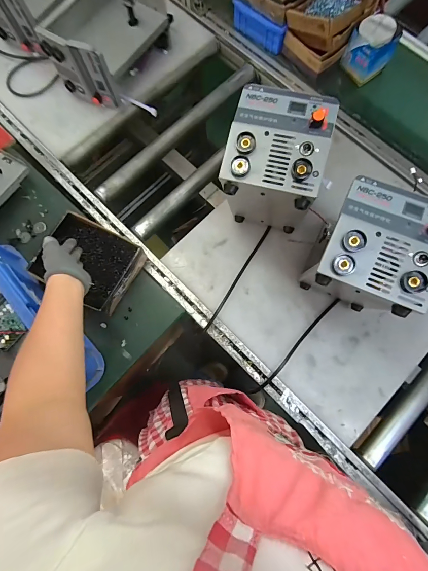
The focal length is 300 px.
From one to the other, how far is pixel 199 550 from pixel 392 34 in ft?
3.346

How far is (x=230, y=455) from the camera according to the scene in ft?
0.746

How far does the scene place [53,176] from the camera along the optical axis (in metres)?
0.763

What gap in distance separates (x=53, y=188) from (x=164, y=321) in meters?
0.447

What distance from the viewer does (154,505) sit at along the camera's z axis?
179 mm

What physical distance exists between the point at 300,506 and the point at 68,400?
241 millimetres

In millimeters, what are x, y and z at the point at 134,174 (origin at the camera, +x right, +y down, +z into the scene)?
(-216, -299, 803)

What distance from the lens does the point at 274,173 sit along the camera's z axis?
46.2cm

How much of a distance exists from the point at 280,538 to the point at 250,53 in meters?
1.073

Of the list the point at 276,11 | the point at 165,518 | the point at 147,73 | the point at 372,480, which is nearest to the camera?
the point at 165,518

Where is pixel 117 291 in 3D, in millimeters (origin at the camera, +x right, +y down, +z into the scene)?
(-208, 13, 641)

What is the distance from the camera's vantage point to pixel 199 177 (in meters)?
0.786

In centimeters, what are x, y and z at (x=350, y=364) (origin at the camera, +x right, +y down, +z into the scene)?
(30.5, 17.8, 66.5)

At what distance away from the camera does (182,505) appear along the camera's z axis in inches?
7.18

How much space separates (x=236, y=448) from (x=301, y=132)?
44.3 cm

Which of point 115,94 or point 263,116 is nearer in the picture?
point 263,116

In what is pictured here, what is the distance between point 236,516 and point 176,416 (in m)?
0.299

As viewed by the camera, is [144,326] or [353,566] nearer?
[353,566]

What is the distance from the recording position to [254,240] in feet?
2.400

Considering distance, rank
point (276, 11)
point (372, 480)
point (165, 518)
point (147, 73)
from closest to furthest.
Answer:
point (165, 518)
point (372, 480)
point (276, 11)
point (147, 73)

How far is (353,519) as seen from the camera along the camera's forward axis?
0.232 m

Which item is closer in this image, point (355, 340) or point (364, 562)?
point (364, 562)

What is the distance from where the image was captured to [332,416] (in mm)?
646
